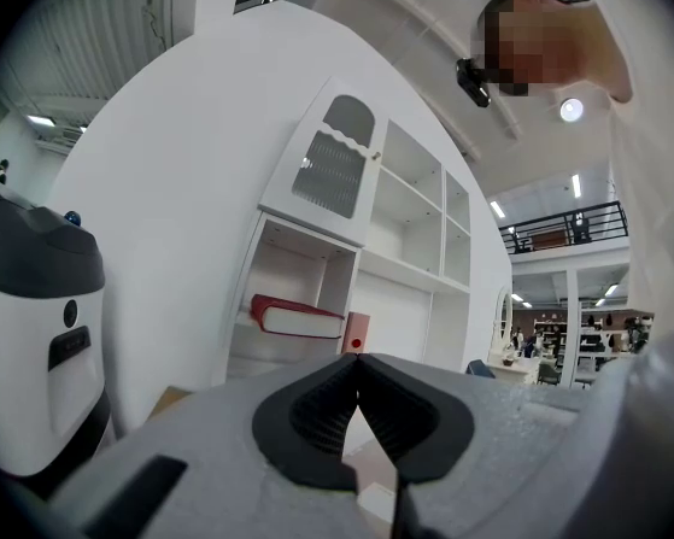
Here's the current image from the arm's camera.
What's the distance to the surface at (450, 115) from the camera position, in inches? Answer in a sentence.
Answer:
From the lens, the surface at (450, 115) is about 127.3 in away.
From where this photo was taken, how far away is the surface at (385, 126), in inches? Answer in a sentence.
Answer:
The depth of the surface at (385, 126) is 23.8 in.
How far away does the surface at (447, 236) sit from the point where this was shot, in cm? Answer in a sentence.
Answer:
The surface at (447, 236) appears at a camera distance of 92.1 cm.
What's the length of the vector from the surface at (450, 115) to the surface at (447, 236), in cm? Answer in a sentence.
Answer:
The distance of the surface at (450, 115) from the surface at (447, 236) is about 496.0 cm.
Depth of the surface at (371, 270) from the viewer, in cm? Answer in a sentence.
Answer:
Seen from the camera, the surface at (371, 270) lies at a depth of 76.7 cm.
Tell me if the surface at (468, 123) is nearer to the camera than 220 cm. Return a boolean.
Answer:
false
